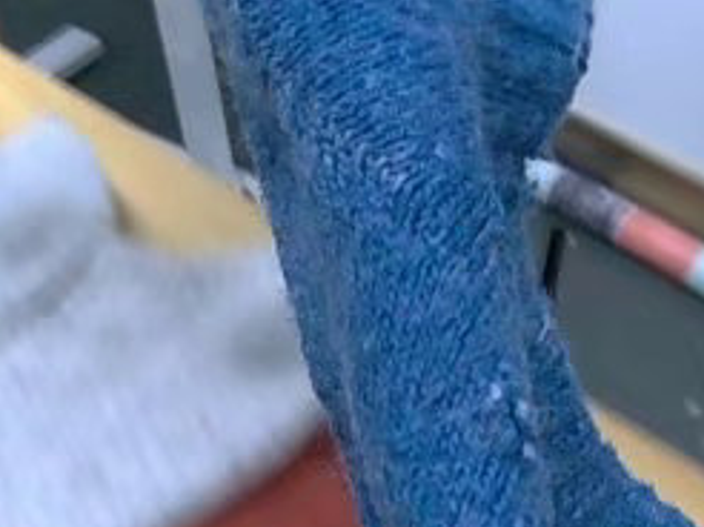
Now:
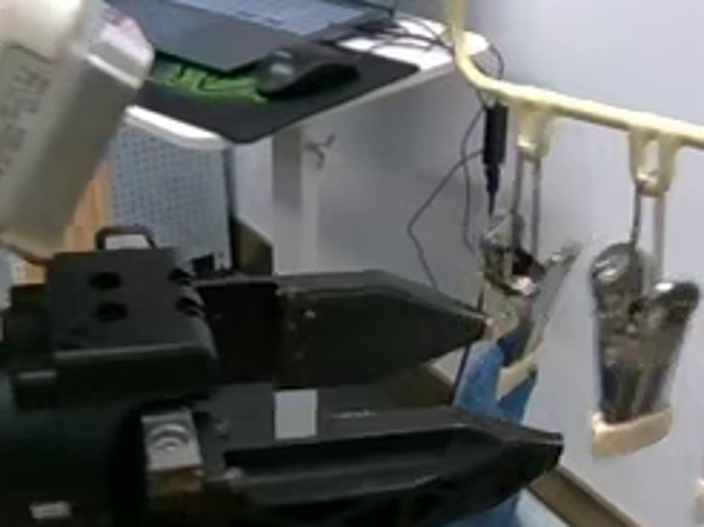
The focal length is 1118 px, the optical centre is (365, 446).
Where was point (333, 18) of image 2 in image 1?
out of view
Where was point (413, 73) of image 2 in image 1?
out of view
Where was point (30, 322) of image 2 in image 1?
moved
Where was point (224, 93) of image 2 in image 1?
out of view
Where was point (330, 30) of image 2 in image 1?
out of view
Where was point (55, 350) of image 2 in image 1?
out of view
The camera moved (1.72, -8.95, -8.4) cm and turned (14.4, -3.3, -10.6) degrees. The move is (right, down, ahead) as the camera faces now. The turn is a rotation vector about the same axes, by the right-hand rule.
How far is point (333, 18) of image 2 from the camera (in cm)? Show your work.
Same point in image 1: out of view, so can't triangulate
Estimated depth ≈ 121.5 cm
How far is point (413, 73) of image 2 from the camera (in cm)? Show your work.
Same point in image 1: out of view, so can't triangulate
Estimated depth ≈ 109.4 cm
